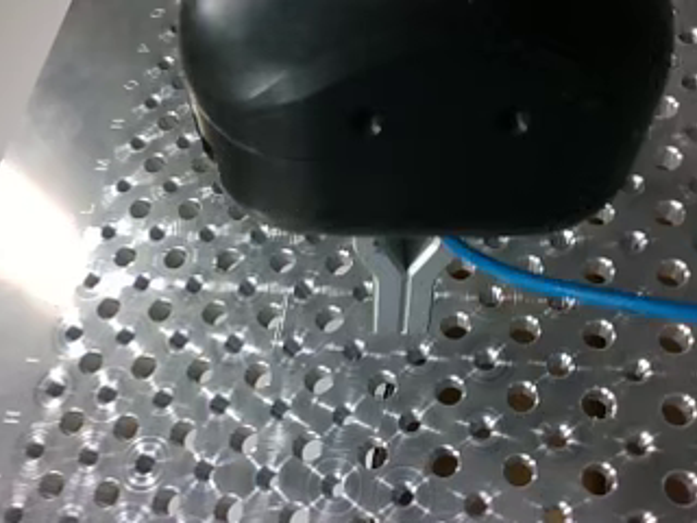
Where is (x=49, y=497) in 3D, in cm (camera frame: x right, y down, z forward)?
(-9.2, 7.2, 20.2)

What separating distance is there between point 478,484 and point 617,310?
6.4 centimetres

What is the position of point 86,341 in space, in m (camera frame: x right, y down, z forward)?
(-0.089, 0.027, 0.226)

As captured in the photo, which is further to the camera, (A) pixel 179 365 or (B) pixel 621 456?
(A) pixel 179 365

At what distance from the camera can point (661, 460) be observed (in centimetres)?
17.1

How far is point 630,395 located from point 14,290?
8.26 inches

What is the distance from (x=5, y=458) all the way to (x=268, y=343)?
9.2cm

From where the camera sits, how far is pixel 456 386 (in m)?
0.191

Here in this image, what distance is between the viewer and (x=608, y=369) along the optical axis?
0.184 metres

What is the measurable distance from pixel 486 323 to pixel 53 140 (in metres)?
0.192

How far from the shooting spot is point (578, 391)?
0.601 feet

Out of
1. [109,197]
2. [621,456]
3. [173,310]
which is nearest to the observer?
[621,456]

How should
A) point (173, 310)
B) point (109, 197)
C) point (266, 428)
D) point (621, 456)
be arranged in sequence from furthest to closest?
point (109, 197), point (173, 310), point (266, 428), point (621, 456)

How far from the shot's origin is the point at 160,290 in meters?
0.229

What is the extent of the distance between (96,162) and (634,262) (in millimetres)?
199

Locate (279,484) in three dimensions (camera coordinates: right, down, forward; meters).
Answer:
(-0.020, 0.064, 0.189)

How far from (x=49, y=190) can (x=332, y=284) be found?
126mm

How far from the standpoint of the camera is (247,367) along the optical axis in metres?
0.208

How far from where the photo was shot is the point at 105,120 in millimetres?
272

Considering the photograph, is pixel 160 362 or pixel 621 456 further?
pixel 160 362

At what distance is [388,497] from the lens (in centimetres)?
18.1

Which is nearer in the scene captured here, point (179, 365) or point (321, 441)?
point (321, 441)

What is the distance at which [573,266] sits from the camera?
0.654ft
